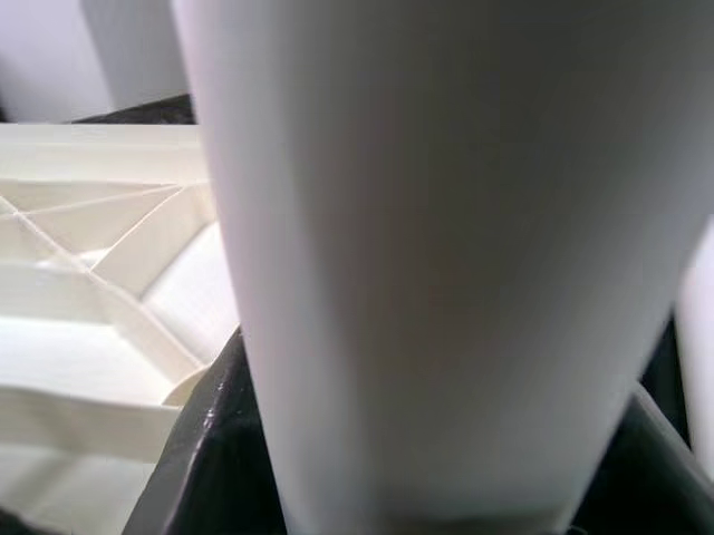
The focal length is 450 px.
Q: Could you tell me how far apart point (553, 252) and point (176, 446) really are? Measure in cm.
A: 5.4 cm
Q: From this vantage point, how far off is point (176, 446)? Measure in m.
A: 0.060 m
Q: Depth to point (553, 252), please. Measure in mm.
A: 52 mm
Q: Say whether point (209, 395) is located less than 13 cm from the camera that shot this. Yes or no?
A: Yes
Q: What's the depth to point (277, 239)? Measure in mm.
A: 56 mm
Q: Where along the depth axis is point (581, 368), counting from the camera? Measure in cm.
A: 6.0 cm
